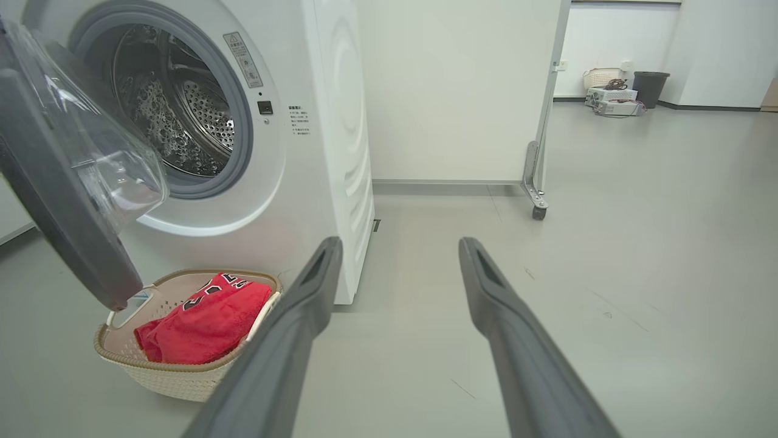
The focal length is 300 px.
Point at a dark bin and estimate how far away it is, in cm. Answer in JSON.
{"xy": [650, 88], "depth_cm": 242.9}
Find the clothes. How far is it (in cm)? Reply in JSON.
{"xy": [206, 323], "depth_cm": 50.3}
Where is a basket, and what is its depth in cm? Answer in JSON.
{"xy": [177, 384], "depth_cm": 49.3}
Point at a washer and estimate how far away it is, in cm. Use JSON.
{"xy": [329, 121], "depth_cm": 50.2}
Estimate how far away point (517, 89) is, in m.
0.96
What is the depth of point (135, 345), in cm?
56.3
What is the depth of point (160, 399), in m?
0.54
